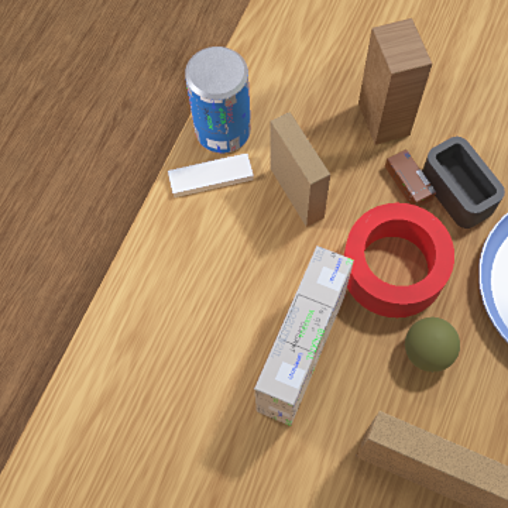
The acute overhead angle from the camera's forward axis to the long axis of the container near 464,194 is 28 deg.
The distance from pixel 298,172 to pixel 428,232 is 15.4 cm.
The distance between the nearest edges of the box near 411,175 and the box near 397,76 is 2.5 cm.
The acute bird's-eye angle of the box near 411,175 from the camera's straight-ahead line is 25 deg.
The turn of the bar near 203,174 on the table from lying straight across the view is 14 deg.
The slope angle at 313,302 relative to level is 0 deg.
